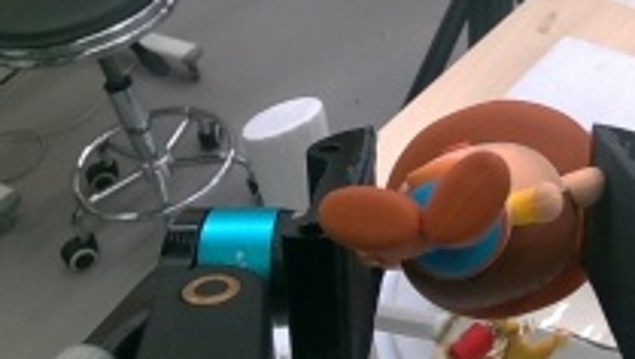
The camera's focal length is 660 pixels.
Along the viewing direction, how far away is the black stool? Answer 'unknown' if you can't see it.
about 104.3cm
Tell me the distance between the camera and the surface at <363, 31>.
about 179.2cm
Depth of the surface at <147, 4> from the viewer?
about 103.7cm
